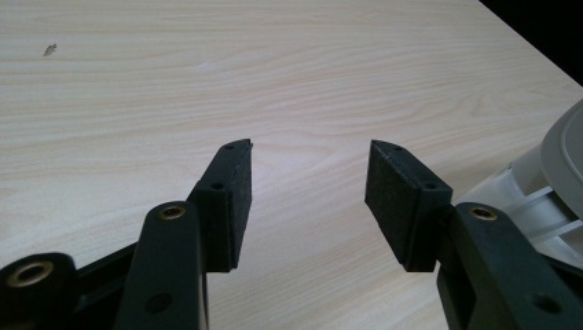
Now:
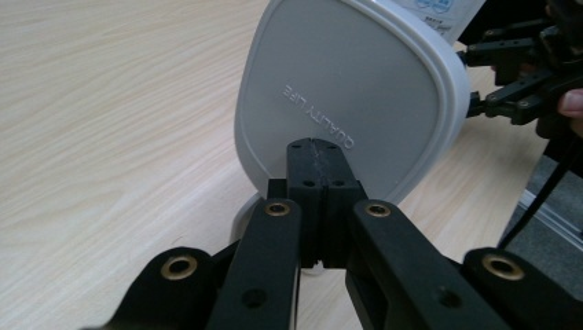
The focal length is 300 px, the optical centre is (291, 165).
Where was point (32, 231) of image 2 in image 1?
[266, 155]
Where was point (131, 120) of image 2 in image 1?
[338, 93]
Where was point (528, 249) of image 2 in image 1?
out of view
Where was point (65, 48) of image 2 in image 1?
[287, 18]
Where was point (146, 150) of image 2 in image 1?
[350, 123]
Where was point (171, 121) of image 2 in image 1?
[369, 106]
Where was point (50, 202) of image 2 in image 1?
[278, 137]
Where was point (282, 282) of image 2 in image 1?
on the gripper
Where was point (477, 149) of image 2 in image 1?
out of view
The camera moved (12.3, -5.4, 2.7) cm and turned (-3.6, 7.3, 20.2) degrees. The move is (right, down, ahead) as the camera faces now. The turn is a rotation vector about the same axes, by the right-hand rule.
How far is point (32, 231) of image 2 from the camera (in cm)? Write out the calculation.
In image 1: (266, 155)
Lens distortion: small
Without the rotation = (266, 155) rotated by (3.6, -7.3, -20.2) degrees = (222, 152)
Disparity in x = 222 - 32 = 190 px
Pixels from centre = 222 - 291 = -69 px
Depth = (focal length · move right - pixels from centre · move ahead) / disparity = (300 · 12.3 - (-69) · 2.7) / 190 = (3690 - (-186.3)) / 190 = 3876.3 / 190 = 20.4 cm
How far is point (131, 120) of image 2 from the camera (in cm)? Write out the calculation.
In image 1: (338, 93)
Lens distortion: small
Without the rotation = (338, 93) rotated by (3.6, -7.3, -20.2) degrees = (269, 68)
Disparity in x = 269 - 131 = 138 px
Pixels from centre = 269 - 291 = -22 px
Depth = (focal length · move right - pixels from centre · move ahead) / disparity = (300 · 12.3 - (-22) · 2.7) / 138 = (3690 - (-59.4)) / 138 = 3749.4 / 138 = 27.2 cm
